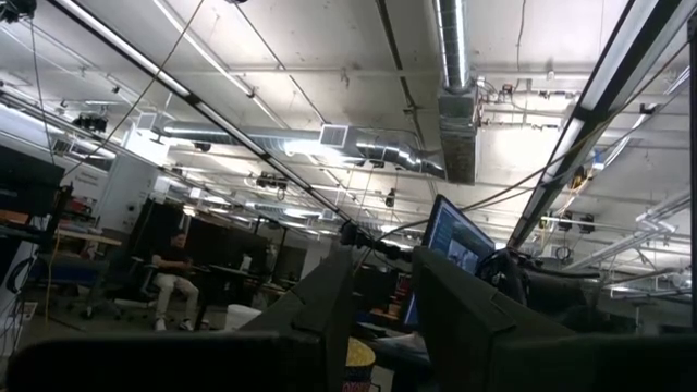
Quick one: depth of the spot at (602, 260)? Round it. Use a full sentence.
The z-distance from the camera to the spot at (602, 260) is 17 ft.
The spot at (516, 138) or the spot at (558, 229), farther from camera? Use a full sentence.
Of the pair the spot at (516, 138) and the spot at (558, 229), the one farther out is the spot at (558, 229).
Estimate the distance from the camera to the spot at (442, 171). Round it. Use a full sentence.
The spot at (442, 171) has a depth from the camera of 12 ft.
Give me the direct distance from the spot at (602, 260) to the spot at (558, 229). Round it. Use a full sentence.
The real-world distance between the spot at (602, 260) and the spot at (558, 229) is approximately 3 ft.
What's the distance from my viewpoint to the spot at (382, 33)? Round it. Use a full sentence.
From the lens, the spot at (382, 33) is about 9 ft away.
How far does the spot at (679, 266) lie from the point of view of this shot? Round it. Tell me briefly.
The spot at (679, 266) is at a depth of 16 ft.
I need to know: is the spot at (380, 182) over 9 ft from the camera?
yes
